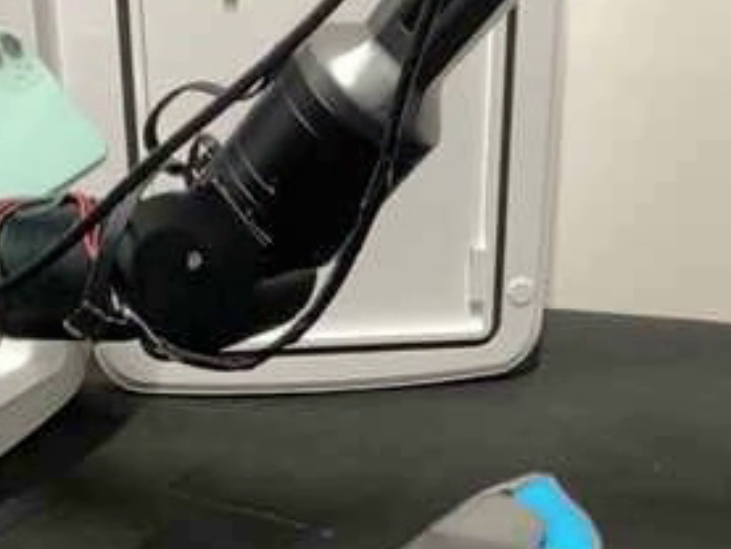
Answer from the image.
**Question:** I need to know which of pixel 492,447 and pixel 653,357 is farther from the camera.
**Answer:** Pixel 653,357

**Question:** How far does the camera sit from pixel 40,547? Report lengths in centimetres.
**Answer:** 49.1 cm

**Question:** farther from camera: pixel 17,537 or pixel 410,259?
**Answer:** Pixel 410,259

**Question:** Less than 90 cm from the camera: is that where pixel 378,378 is? Write 1 for yes and 0 for no.
**Answer:** 1

